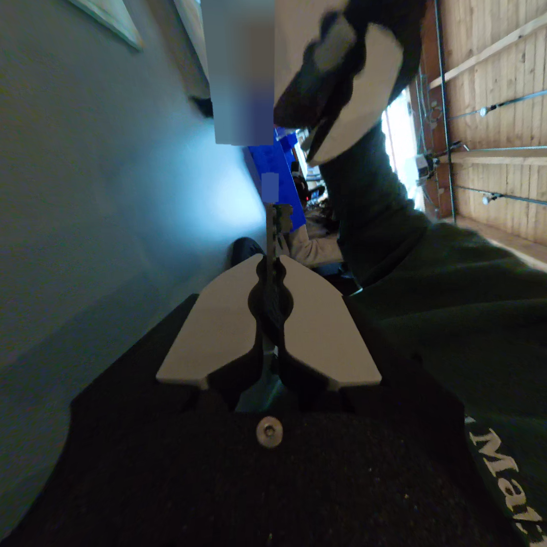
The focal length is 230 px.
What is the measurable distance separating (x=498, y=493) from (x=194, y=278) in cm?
25.1

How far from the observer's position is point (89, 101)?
15.9 centimetres

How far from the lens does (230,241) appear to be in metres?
0.32

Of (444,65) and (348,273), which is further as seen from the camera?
(444,65)

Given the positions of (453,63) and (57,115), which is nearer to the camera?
(57,115)

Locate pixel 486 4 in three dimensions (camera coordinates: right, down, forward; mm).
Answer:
(2577, -3257, 2780)

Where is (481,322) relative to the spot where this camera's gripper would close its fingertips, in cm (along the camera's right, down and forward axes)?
(20.3, 5.6, 7.8)

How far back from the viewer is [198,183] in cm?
27.5

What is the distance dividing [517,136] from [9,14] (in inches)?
181.43

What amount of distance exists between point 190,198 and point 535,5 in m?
4.31

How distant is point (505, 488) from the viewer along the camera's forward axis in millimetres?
134

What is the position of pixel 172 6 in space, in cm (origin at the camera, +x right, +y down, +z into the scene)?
(-16.0, -42.3, 36.4)

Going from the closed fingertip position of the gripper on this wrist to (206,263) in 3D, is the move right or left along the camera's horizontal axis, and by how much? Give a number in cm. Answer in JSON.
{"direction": "left", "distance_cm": 6.9}

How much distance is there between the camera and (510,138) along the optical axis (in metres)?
3.03

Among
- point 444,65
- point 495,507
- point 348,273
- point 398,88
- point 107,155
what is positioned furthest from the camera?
point 444,65

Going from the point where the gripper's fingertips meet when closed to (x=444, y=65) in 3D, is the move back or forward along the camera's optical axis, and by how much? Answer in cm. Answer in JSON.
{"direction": "forward", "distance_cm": 326.1}

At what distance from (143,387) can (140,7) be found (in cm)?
40.9

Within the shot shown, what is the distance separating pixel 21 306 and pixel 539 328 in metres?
0.37

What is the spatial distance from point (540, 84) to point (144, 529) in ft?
14.27

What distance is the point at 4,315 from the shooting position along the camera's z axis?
9.0cm

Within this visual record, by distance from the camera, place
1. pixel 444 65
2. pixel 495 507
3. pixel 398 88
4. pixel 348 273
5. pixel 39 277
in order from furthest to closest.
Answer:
pixel 444 65 > pixel 348 273 > pixel 398 88 > pixel 39 277 > pixel 495 507

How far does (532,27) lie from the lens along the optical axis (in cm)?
223.2

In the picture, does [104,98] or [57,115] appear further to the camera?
[104,98]

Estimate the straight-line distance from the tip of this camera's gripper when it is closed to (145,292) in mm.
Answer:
89

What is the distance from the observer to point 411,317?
0.832 ft

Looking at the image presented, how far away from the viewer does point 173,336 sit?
7.5cm

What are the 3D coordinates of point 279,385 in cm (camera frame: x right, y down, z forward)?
(0.7, 13.5, 27.6)
